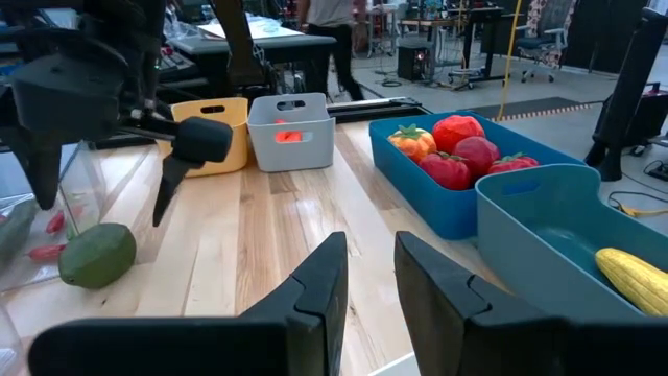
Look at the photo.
how much to nudge the hand left or right for the fruit @ (96, 259)
No need to be exact.
238 millimeters to the left
How big is the gap between the gripper tips and the red chili @ (47, 252)? No need to be exact.
421 millimeters
Forward distance along the gripper's pointing direction, fingertips to the fruit @ (96, 259)? No need to be exact.
174 millimeters
